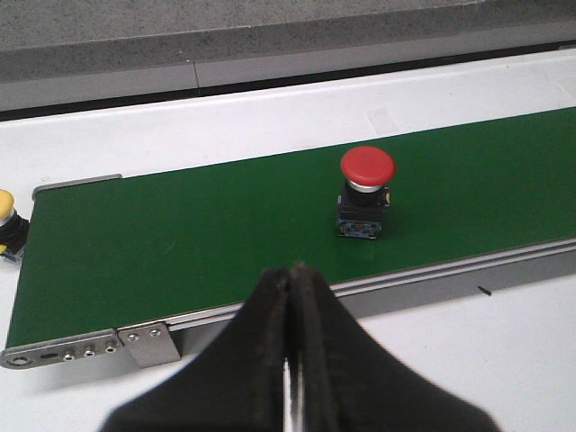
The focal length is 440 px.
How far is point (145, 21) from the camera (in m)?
0.536
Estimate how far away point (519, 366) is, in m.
0.365
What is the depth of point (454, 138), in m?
0.440
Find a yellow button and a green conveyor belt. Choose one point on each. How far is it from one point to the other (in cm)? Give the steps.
Yellow button: at (6, 200), depth ≈ 38.8 cm
Green conveyor belt: at (137, 249), depth ≈ 35.9 cm
Gap across the image ≈ 12.9 cm
Depth gap = 38.8 − 35.9 = 2.9 cm
Straight-line distance = √(gap across the image² + depth gap²) = √(12.9² + 2.9²) = 13.2 cm
